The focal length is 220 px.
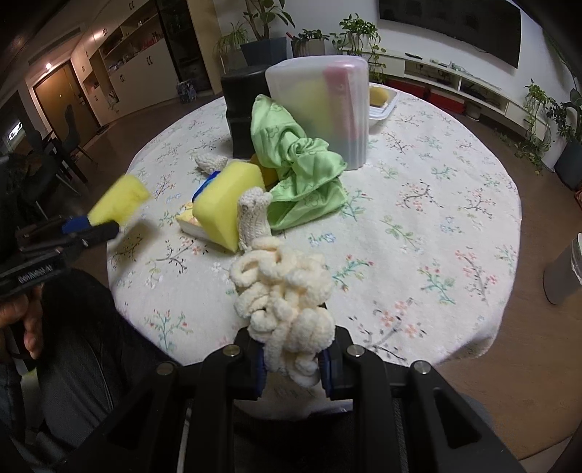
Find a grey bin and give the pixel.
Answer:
(564, 273)

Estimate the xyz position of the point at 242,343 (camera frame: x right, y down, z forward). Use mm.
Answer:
(-21, 38, 86)

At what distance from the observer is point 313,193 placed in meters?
0.179

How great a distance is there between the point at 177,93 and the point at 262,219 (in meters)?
3.082

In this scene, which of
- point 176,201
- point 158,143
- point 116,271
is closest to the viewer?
point 116,271

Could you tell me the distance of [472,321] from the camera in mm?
132

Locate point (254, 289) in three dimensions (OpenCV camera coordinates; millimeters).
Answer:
(-15, 15, 88)

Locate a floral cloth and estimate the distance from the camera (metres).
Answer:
(418, 204), 0.200 metres

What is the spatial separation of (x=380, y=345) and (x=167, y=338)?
16.5cm

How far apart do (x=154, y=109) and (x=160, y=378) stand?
3.536 meters

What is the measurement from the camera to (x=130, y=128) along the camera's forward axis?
2026mm

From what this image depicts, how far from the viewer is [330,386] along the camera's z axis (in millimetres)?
66

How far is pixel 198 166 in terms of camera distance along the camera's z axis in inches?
10.33

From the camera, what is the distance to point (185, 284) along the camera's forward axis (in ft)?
0.595

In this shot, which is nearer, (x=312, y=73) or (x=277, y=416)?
(x=277, y=416)

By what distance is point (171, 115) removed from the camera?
181.1 centimetres

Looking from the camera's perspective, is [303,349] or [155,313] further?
[155,313]

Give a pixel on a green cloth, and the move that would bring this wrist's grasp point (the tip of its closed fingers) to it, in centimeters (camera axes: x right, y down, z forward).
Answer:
(302, 167), offset (0.7, -10.6, 4.4)

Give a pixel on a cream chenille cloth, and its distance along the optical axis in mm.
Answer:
(287,295), 84 mm

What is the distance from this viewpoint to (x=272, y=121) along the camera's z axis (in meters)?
0.182

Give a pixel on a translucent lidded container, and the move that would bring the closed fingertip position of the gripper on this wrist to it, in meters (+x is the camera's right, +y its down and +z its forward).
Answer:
(322,106), offset (0.028, -0.178, 0.051)

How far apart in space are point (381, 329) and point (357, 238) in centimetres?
8.0
